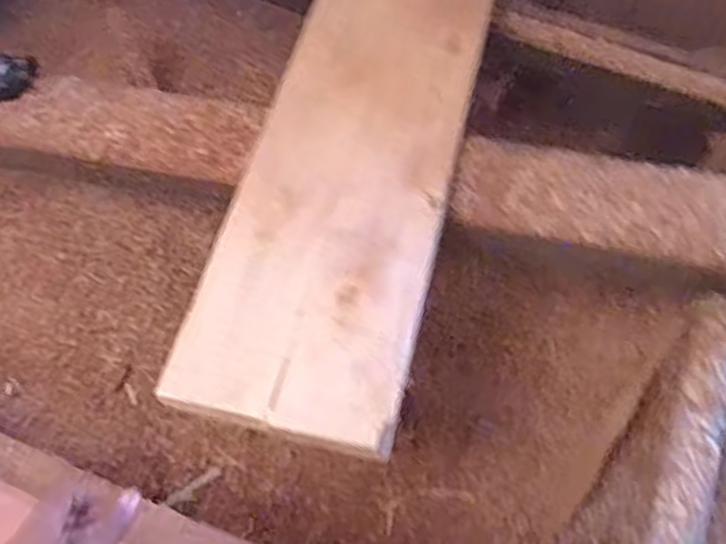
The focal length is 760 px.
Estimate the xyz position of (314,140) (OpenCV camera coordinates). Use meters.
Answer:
(-0.054, -0.147, 0.839)

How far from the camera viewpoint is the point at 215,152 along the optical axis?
89.4cm

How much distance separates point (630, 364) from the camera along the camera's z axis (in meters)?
1.050

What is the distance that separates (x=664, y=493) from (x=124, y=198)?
2.556 ft

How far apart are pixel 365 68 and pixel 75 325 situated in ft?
1.758

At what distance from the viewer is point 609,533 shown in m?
1.033

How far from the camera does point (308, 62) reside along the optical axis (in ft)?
2.909

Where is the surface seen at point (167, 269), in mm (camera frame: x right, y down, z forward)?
(-279, -3, 1072)

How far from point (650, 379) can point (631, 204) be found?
12.50 inches

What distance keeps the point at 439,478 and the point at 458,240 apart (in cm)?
37.6

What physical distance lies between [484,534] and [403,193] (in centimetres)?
52.3

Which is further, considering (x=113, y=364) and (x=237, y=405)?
(x=113, y=364)

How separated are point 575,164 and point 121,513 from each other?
580 millimetres

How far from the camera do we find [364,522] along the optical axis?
3.476ft

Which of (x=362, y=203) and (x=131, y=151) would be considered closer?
(x=362, y=203)

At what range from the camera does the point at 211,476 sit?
1.028 metres

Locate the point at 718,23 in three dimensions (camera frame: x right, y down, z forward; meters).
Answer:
(0.570, -0.399, 1.214)

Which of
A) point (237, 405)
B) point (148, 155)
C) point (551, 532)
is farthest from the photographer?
point (551, 532)

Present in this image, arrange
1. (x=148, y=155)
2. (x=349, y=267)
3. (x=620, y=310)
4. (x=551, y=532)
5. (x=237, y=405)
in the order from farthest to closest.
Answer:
(x=620, y=310) > (x=551, y=532) > (x=148, y=155) > (x=349, y=267) > (x=237, y=405)

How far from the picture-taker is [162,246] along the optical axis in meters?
1.072

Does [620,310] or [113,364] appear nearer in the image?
[113,364]

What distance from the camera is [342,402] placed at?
69.2 cm

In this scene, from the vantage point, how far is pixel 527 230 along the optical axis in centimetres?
81.8
